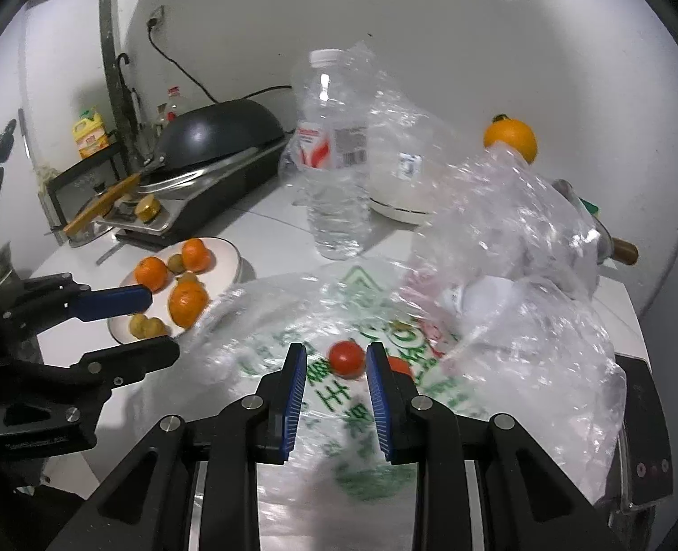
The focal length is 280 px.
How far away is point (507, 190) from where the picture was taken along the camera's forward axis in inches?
6.40

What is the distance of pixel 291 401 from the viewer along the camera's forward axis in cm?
8.3

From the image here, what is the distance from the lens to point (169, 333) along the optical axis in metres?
0.240

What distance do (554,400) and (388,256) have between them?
0.763ft

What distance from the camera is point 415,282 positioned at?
0.680 feet

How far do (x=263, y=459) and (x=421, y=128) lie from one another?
350 mm

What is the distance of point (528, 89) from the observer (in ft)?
1.084

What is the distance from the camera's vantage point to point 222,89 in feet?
1.972

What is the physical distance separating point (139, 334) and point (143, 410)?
0.084m

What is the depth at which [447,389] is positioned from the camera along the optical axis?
0.180 meters

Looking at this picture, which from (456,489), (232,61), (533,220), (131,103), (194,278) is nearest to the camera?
(456,489)

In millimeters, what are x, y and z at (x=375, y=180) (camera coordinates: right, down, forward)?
(46, -122, 338)

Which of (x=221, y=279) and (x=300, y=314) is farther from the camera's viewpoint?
(x=221, y=279)

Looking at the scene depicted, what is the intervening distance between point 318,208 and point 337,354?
0.157m

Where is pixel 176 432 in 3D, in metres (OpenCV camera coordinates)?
(-0.047, 0.045, 0.060)

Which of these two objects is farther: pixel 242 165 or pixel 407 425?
pixel 242 165

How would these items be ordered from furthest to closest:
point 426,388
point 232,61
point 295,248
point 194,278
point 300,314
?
point 232,61
point 295,248
point 194,278
point 300,314
point 426,388

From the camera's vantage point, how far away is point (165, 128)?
0.428m

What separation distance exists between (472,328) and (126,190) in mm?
563

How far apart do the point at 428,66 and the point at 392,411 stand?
567 mm

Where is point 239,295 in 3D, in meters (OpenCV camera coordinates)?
(-0.078, 0.016, 0.206)

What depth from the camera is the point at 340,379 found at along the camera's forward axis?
20.1 centimetres

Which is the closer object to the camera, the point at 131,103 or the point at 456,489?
the point at 456,489
